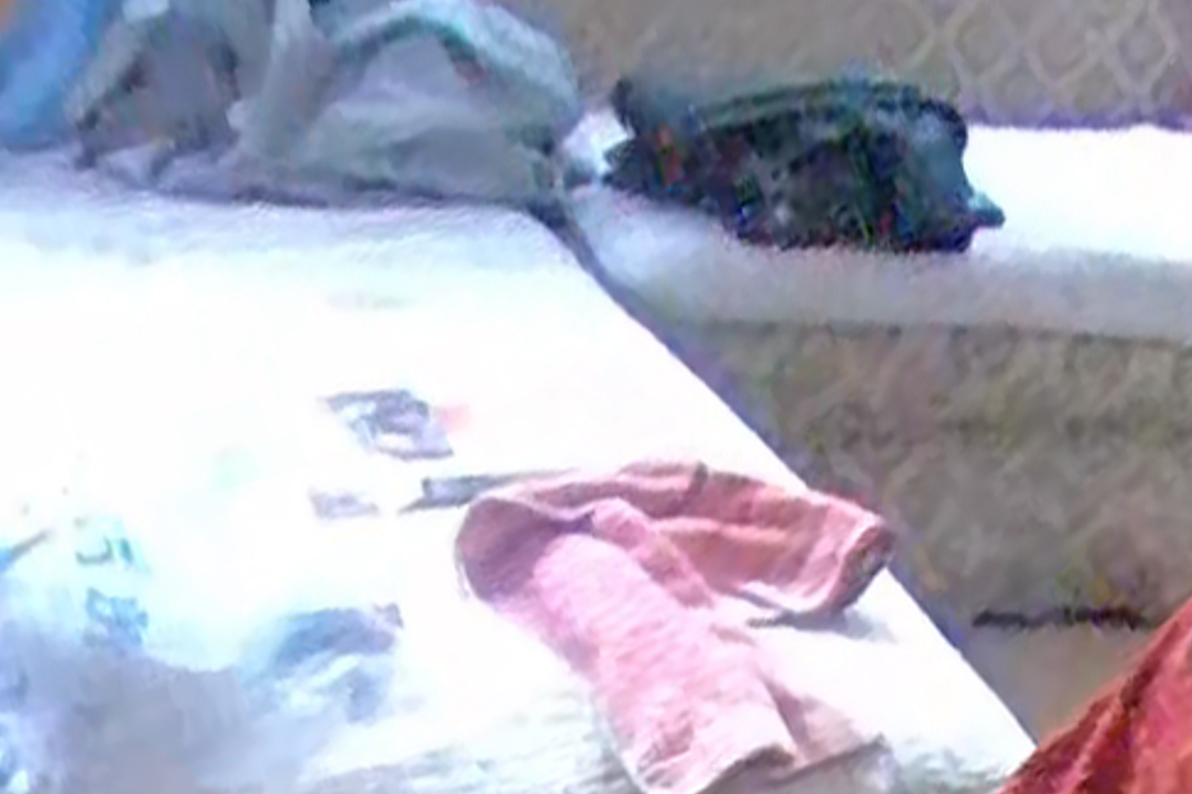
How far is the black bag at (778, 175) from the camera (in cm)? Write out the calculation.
Edge pixels: (604, 183), (991, 200)
True size: about 34.5 cm
Size in pixels = sqrt((991 - 604)^2 + (200 - 183)^2) = 387 px
Focal length: about 1910 px
Distance from the camera = focal length * true size / size in pixels = 1910 * 34.5 / 387 = 170.3 cm
